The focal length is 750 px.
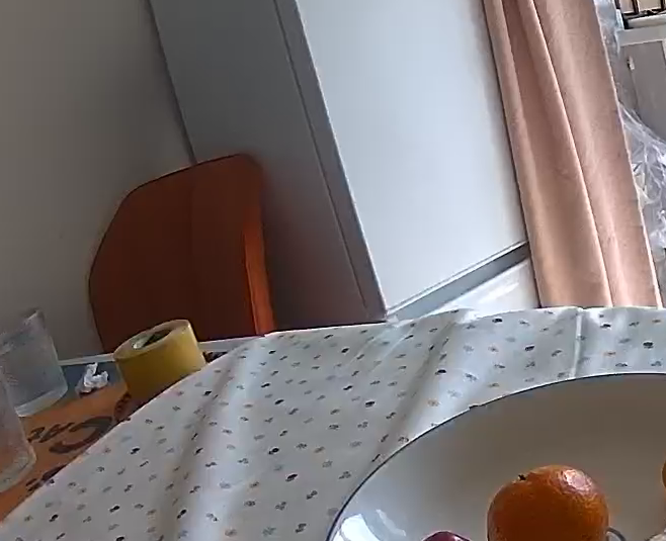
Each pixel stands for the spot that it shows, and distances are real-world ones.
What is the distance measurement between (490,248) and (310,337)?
657 millimetres

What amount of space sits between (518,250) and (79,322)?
85.9cm

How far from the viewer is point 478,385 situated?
0.477 metres

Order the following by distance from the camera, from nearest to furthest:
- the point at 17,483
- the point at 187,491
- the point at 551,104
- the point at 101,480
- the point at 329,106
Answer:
the point at 187,491, the point at 101,480, the point at 17,483, the point at 329,106, the point at 551,104

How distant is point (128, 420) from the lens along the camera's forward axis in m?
0.598

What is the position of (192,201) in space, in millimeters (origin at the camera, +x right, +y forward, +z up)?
(-260, 1377, 130)

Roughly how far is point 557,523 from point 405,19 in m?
1.049

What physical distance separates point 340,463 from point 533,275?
0.953m

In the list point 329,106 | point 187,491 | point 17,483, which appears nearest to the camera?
point 187,491

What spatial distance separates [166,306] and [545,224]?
27.35 inches

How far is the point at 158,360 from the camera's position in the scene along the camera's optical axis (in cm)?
66.4

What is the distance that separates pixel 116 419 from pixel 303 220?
0.639 meters

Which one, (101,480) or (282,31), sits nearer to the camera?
(101,480)

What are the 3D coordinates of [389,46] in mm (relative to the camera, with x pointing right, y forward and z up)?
(75, 1149, 352)

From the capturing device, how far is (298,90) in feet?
3.713

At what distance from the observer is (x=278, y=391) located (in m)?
0.586

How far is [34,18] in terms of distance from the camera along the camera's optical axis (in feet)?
4.491

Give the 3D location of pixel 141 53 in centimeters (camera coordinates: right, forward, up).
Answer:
(-40.8, 148.7, 45.1)

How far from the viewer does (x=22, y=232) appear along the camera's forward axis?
1384mm

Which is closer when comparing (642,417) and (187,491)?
(642,417)

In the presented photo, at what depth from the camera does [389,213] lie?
1.166 metres

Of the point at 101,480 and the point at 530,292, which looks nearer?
the point at 101,480

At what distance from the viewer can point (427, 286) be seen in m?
1.209
